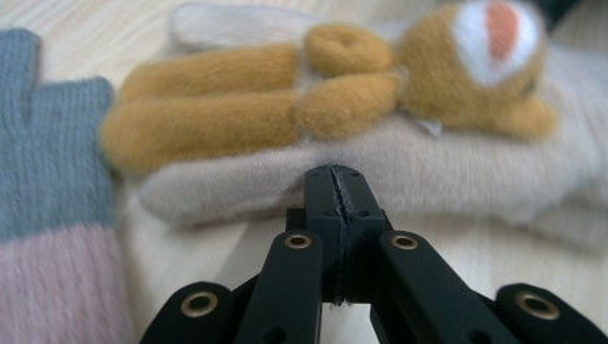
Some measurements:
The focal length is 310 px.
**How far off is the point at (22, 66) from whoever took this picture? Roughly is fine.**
12 cm

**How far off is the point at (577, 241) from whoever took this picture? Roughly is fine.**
13 cm

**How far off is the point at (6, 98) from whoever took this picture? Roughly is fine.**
12 cm

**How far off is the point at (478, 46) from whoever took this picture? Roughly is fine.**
9 cm

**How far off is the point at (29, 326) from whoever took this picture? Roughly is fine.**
8 cm

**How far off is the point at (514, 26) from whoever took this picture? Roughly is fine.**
9 cm

